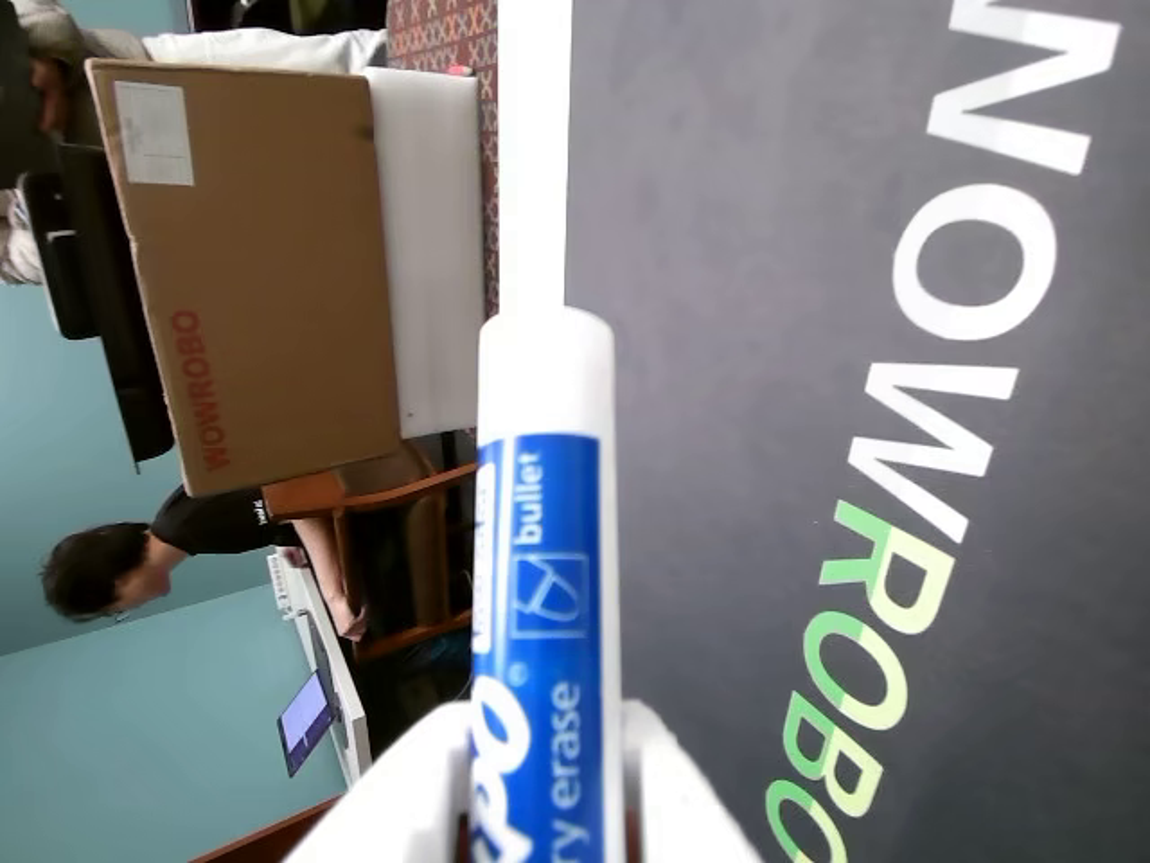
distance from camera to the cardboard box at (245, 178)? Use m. 0.513
